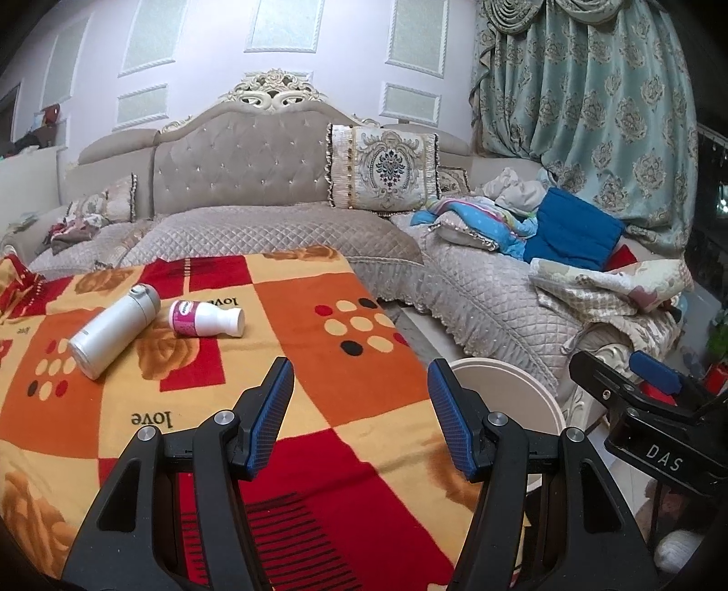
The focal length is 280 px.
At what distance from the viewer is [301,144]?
141.6cm

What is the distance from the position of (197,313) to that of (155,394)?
4.91 inches

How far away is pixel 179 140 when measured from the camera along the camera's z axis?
1239 mm

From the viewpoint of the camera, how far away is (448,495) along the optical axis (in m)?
0.197

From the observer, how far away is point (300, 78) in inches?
55.30

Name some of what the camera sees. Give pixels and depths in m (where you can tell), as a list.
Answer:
- white flask [114, 337]
- pink-labelled white bottle [207, 318]: 0.336 m
- blanket-covered table [319, 346]: 0.370 m

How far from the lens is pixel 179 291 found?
0.448 meters

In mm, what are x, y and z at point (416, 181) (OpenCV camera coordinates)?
(340, -696, 1560)

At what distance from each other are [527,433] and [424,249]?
4.314 ft

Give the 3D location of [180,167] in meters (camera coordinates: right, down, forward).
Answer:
(-1.053, -0.760, 1.275)

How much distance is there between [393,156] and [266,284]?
4.253 feet

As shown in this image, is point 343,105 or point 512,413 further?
point 343,105

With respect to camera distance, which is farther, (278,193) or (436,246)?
(278,193)

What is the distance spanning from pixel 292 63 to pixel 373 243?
1403mm

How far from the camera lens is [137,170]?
1.199 meters

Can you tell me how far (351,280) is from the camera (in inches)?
21.54

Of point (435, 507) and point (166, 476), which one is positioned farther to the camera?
point (435, 507)

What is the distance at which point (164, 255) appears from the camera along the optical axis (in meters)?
0.950
